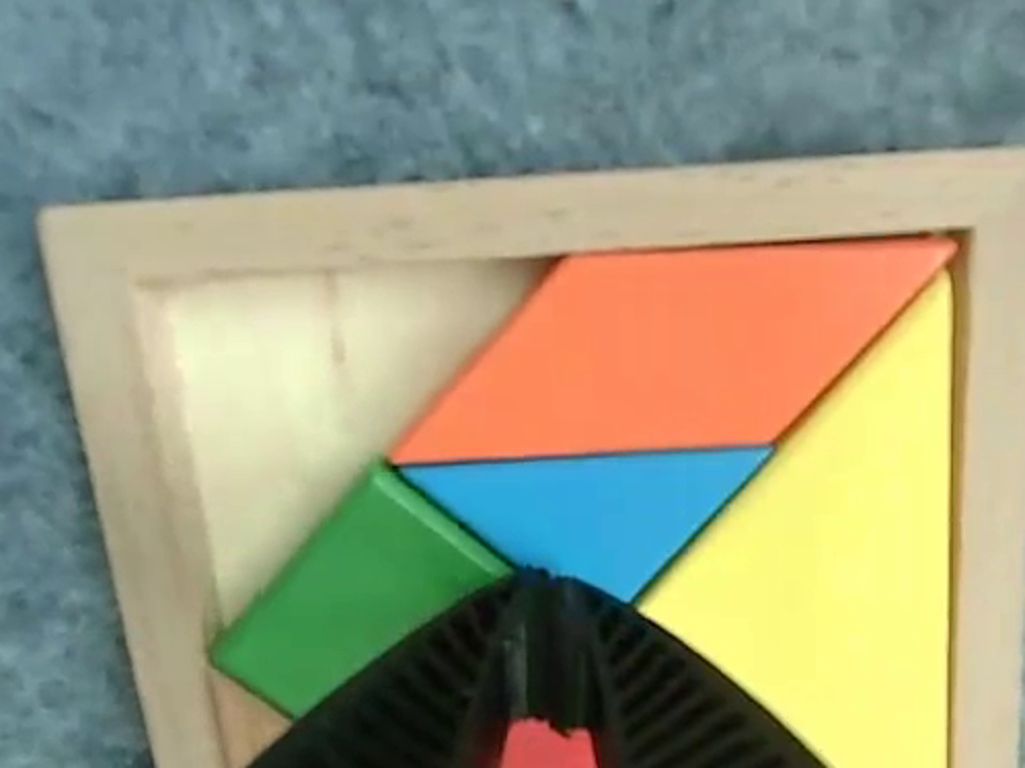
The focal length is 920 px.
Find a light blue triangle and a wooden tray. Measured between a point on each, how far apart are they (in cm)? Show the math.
Light blue triangle: pixel (590, 512), depth ≈ 12.0 cm
Wooden tray: pixel (551, 200), depth ≈ 11.0 cm
Gap across the image ≈ 3.8 cm
Depth gap = 12.0 − 11.0 = 1.0 cm
Total distance = √(gap across the image² + depth gap²) = √(3.8² + 1.0²) = 3.9 cm
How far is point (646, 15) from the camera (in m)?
0.11
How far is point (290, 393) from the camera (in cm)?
12.1
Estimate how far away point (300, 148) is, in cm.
11.5
